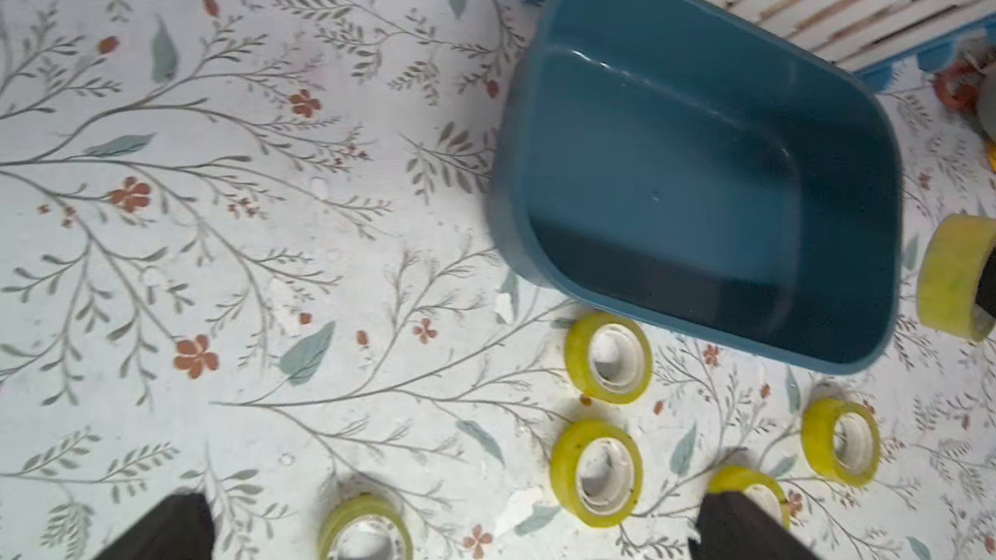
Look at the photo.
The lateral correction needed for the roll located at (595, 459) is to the right.
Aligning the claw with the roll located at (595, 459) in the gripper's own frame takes 7.1 cm to the right and 16.4 cm down.
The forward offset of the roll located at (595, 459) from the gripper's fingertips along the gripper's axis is 15.1 cm.
